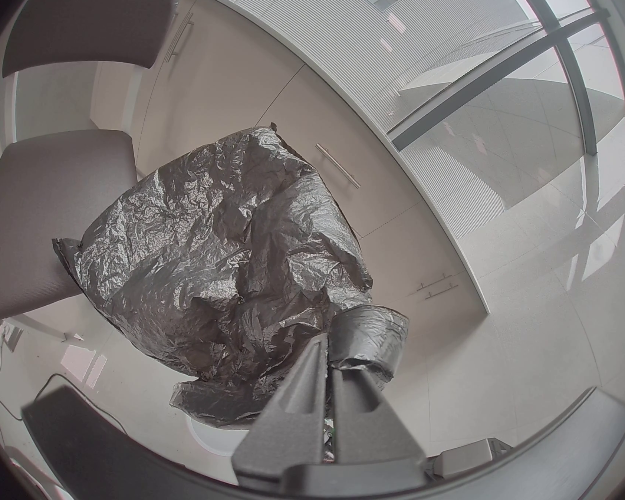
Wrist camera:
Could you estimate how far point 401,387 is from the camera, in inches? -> Roughly 33.7 inches.
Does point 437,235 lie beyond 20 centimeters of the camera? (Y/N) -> Y
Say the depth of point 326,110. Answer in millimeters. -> 371 millimeters or so.
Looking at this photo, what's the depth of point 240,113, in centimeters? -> 40.9 centimeters, roughly.
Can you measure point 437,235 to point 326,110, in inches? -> 18.9 inches or so.
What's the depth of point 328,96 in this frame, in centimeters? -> Point 328,96 sits about 34.8 centimeters away.
